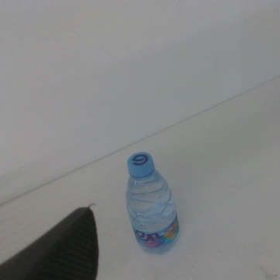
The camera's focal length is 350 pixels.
From the tips of the fingers, how far forward along the approach axis is the bottle at (151, 204)?
A. 6 centimetres
B. 13 centimetres
C. 28 centimetres
C
how far left or right do the fingers have to go to be in line with the bottle at (151, 204)
A. right 5 centimetres
B. left 5 centimetres
B
